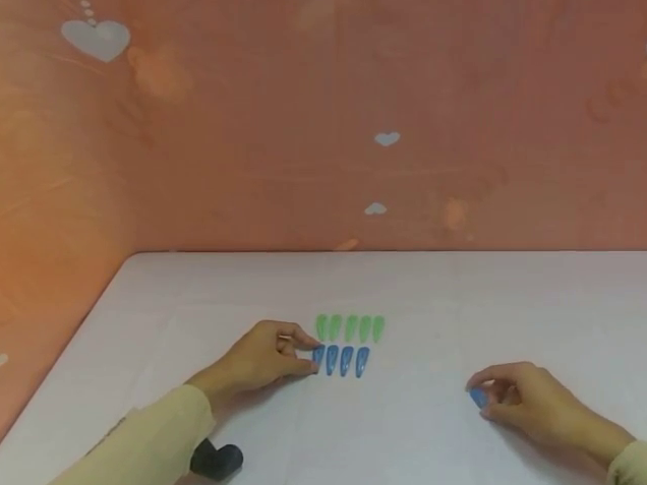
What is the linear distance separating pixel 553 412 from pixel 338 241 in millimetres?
407

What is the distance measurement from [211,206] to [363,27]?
13.80 inches

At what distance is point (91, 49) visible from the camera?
19.94 inches

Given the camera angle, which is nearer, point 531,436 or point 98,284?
point 531,436

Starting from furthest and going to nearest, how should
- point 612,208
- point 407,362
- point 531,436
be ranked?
point 612,208 > point 407,362 > point 531,436

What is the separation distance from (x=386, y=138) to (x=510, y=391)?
1.180 ft

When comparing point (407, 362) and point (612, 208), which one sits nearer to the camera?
point (407, 362)

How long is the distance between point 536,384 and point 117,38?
1.859ft

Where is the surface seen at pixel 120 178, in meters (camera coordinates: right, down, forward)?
(-0.244, -0.089, 0.636)

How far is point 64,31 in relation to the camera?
0.492 m

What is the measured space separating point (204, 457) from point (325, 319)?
23.0 cm

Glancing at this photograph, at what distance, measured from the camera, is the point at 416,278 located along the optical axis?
2.268ft

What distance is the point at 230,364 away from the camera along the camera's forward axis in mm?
522

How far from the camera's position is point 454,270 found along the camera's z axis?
2.292 ft

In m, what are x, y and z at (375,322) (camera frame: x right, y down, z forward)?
(0.070, 0.117, 0.642)

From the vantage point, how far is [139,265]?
0.744 metres

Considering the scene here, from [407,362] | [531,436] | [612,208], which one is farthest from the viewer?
[612,208]

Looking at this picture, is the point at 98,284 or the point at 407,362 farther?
the point at 98,284

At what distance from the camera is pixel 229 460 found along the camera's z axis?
1.602 feet

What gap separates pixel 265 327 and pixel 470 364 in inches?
9.88

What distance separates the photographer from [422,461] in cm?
49.7

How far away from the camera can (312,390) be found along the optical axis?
0.571 meters

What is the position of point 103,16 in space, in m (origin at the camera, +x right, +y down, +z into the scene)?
(-0.205, -0.239, 0.482)
